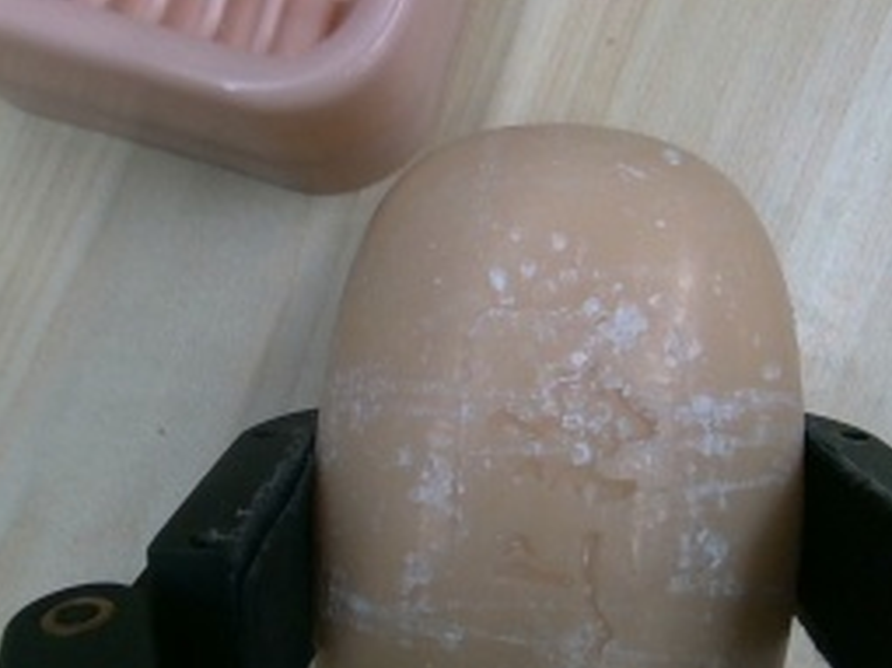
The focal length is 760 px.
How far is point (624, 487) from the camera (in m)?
0.072
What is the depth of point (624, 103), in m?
0.133
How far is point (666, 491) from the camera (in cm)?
7.3
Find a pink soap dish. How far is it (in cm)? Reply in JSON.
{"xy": [274, 85], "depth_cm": 10.0}
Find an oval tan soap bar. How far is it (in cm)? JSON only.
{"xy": [561, 417], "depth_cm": 7.2}
